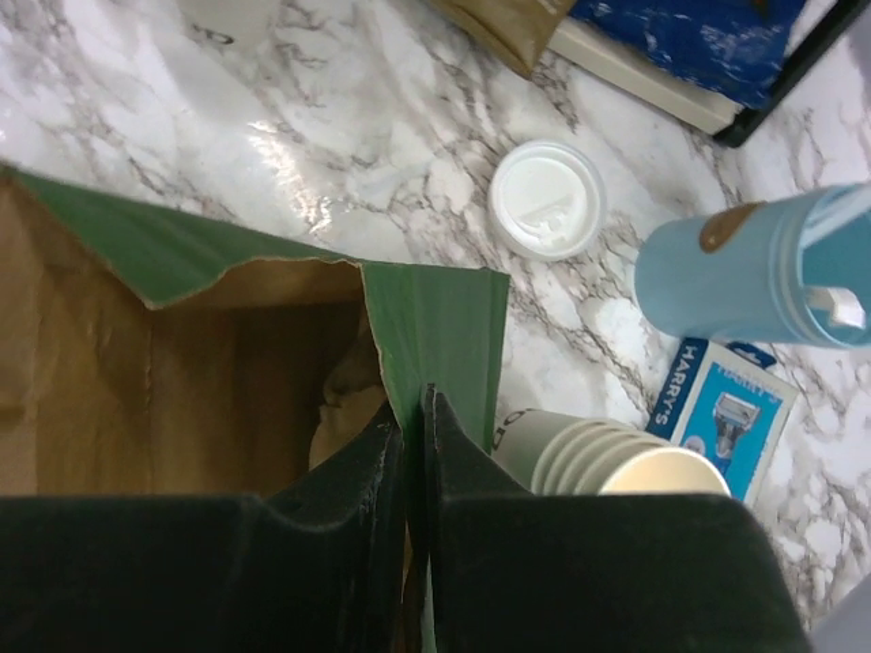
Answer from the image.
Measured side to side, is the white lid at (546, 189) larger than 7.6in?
nope
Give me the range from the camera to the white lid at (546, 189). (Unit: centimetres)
41.6cm
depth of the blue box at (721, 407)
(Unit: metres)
0.462m
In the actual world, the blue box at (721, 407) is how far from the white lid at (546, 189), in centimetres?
24.4cm
